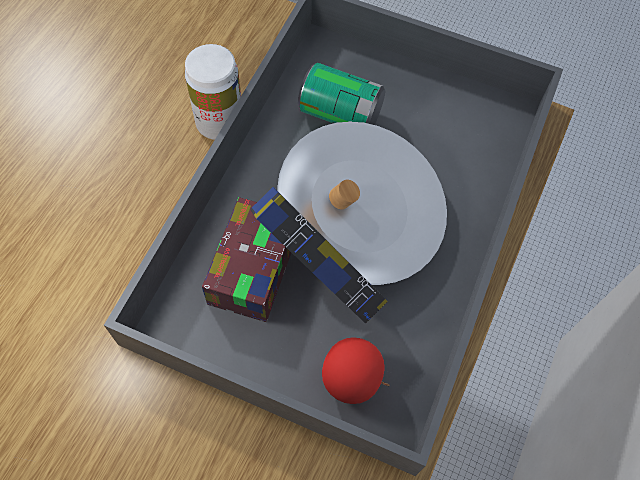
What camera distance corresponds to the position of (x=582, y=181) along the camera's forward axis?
6.474 feet

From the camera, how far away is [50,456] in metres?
0.831

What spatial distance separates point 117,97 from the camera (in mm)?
1064

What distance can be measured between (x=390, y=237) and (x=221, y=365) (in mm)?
277

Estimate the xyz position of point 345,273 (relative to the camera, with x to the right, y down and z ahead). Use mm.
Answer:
(30, 39, 830)

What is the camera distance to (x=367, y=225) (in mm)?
941

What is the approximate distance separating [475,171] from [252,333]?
1.305ft

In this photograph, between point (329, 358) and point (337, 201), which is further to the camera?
point (337, 201)

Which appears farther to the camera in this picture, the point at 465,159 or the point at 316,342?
the point at 465,159

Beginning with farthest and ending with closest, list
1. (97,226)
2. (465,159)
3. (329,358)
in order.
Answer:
1. (465,159)
2. (97,226)
3. (329,358)

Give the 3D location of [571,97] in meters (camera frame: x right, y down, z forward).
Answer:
(0.749, -0.424, 2.103)

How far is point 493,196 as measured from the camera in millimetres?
1002

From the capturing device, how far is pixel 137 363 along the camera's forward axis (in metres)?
0.883

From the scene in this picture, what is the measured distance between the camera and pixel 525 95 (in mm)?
1078

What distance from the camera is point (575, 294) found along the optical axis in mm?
1820

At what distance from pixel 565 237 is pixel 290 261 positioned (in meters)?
1.175

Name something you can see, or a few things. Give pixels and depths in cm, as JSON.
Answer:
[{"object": "box", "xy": [317, 254], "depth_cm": 81.4}, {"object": "cylinder", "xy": [344, 194], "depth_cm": 91.2}]

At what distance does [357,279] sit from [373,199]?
160 mm
